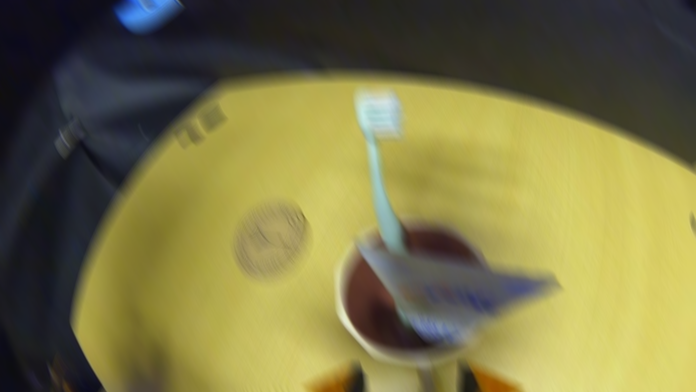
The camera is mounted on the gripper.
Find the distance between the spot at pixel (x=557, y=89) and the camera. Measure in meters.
0.263
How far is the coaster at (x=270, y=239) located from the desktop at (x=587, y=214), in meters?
0.333
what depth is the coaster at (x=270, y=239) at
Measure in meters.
0.289
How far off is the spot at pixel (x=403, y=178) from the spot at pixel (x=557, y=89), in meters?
0.249
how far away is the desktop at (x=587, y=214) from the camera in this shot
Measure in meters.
0.202
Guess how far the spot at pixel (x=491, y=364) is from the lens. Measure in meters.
0.150
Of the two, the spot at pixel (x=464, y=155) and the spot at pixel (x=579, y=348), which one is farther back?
spot at pixel (x=464, y=155)
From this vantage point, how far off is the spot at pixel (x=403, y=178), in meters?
0.292
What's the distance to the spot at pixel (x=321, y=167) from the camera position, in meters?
0.339
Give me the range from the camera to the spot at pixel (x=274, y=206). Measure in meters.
0.319
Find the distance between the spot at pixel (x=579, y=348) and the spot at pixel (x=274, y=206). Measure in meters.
0.346
